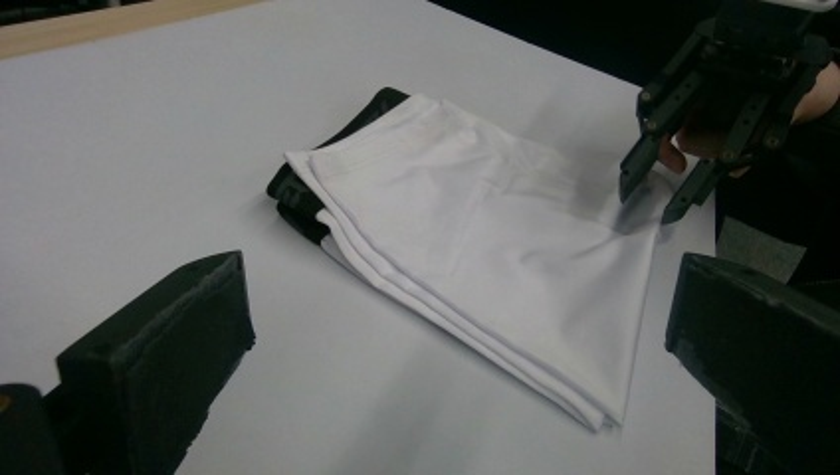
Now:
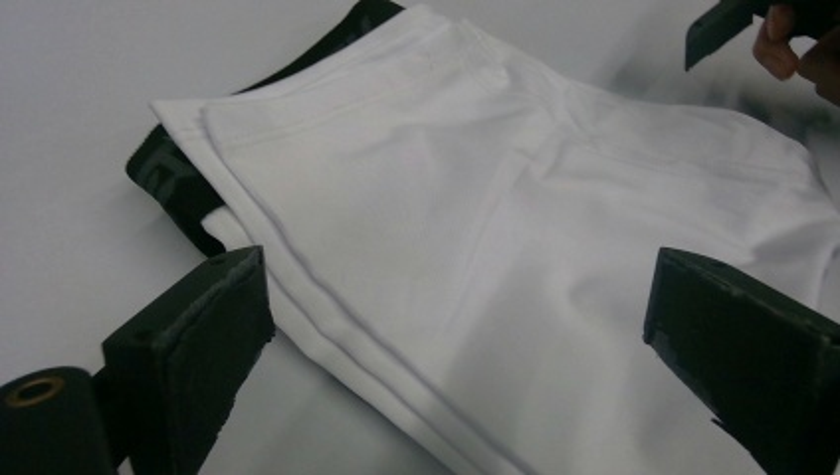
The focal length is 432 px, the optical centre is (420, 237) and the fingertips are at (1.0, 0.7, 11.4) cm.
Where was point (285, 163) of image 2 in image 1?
[348, 188]
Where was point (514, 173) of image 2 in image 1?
[483, 192]
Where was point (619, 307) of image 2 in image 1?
[548, 266]
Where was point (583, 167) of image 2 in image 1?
[526, 189]
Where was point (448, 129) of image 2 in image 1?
[441, 168]
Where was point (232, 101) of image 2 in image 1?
[321, 152]
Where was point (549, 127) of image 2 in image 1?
[504, 166]
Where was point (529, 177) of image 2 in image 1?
[493, 194]
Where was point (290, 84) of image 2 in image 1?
[347, 142]
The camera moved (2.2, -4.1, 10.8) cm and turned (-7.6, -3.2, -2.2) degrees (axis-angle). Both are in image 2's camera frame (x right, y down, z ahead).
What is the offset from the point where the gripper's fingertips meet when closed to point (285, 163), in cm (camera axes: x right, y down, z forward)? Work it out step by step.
Match in image 1: (348, 188)
Lens distortion: small
Corrected for the turn = (348, 188) rotated by (7.6, 3.2, 2.2) degrees = (374, 127)
Disparity in x = 374 - 285 = 89 px
Pixels from centre = 374 - 420 = -46 px
Depth = (focal length * move right - pixels from centre * move ahead) / disparity = (432 * 2.2 - (-46) * 10.8) / 89 = (950.4 - (-496.8)) / 89 = 1447.2 / 89 = 16.3 cm
Right of the camera = (x - centre x) * depth / focal length = (285 - 420) * 16.3 / 432 = -5.1 cm
Down from the camera = (y - centre y) * depth / focal length = (163 - 237) * 16.3 / 432 = -2.8 cm
From the fingertips = (right, down, depth) - fingertips = (-5.1, -2.8, 16.3) - (1.0, 0.7, 11.4) = (-6.1, -3.5, 4.9) cm
Would closing now pinch that exact spot? no
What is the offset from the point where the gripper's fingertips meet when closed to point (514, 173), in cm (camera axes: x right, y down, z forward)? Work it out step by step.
Match in image 1: (483, 192)
Lens distortion: small
Corrected for the turn = (483, 192) rotated by (7.6, 3.2, 2.2) degrees = (513, 135)
Disparity in y = 135 - 173 = -38 px
Pixels from centre = 135 - 237 = -102 px
Depth = (focal length * move down - pixels from centre * move ahead) / disparity = (432 * (-4.1) - (-102) * 10.8) / (-38) = (-1771.2 - (-1101.6)) / (-38) = -669.6 / (-38) = 17.6 cm
Right of the camera = (x - centre x) * depth / focal length = (514 - 420) * 17.6 / 432 = 3.8 cm
Down from the camera = (y - centre y) * depth / focal length = (173 - 237) * 17.6 / 432 = -2.6 cm
From the fingertips = (right, down, depth) - fingertips = (3.8, -2.6, 17.6) - (1.0, 0.7, 11.4) = (2.8, -3.3, 6.2) cm
Would closing now pinch that exact spot? no
